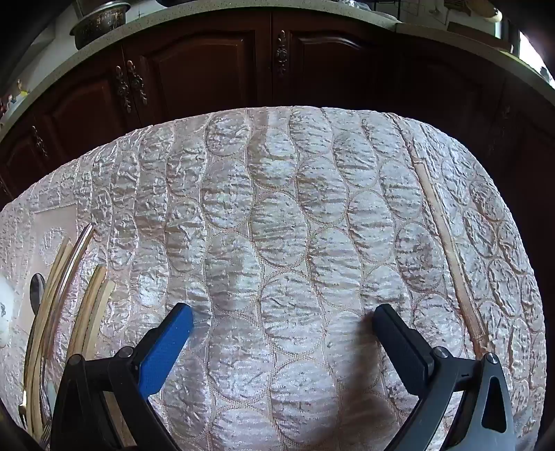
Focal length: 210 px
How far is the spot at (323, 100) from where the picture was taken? 0.36 m
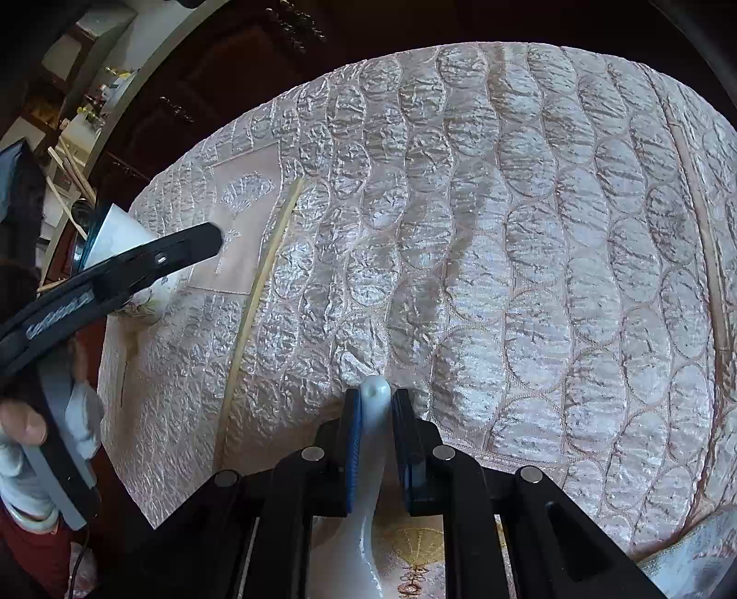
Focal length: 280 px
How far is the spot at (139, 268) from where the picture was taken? 0.09 m
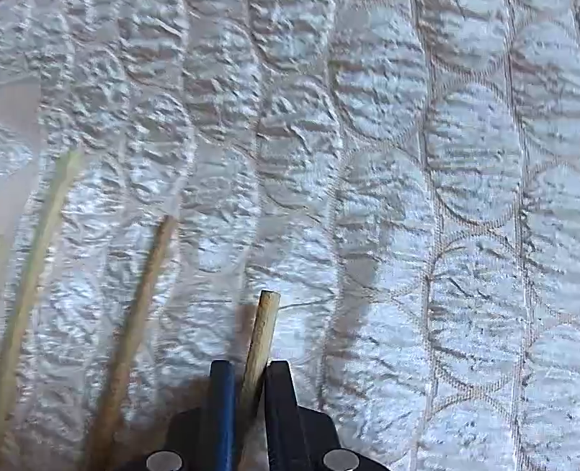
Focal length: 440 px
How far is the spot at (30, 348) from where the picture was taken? 0.14 m
